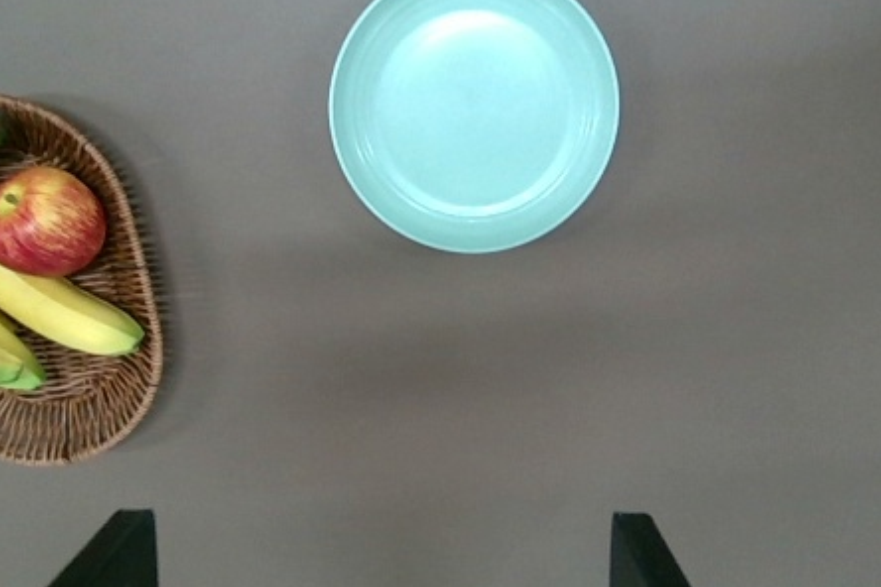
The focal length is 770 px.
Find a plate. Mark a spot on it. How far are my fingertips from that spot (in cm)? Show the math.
Where the fingertips would meet: pixel (386, 529), depth: about 16.4 cm
Plate: pixel (475, 102), depth: about 54.0 cm
Ahead = object depth - fingertip depth = 54.0 - 16.4 = 37.6 cm
Right of the fingertips: about 3.9 cm
Down from the fingertips: about -15.8 cm
Distance = sqrt(ahead^2 + right^2 + down^2) = sqrt(37.6^2 + 3.9^2 + (-15.8)^2) = 41.0 cm
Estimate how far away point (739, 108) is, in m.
0.54
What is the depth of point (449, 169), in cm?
54.9
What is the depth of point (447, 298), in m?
0.58
